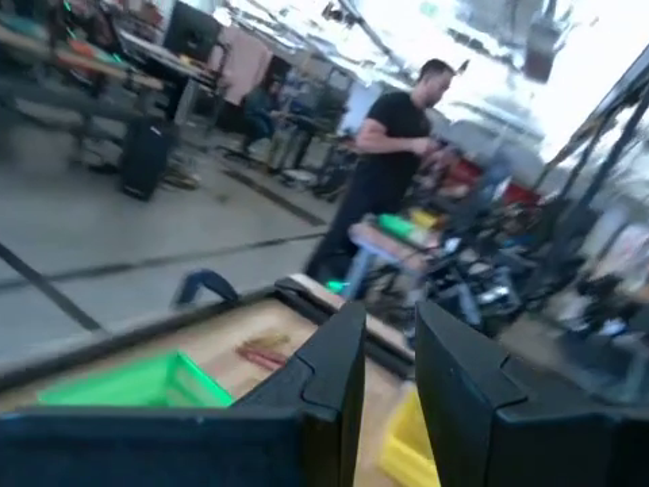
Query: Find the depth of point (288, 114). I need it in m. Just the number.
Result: 5.32
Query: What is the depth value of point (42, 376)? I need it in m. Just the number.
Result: 0.46
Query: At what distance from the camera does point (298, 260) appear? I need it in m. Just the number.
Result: 3.83
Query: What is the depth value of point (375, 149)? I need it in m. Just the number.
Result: 2.17
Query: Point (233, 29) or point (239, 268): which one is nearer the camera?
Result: point (239, 268)
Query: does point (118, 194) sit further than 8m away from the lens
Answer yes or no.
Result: no
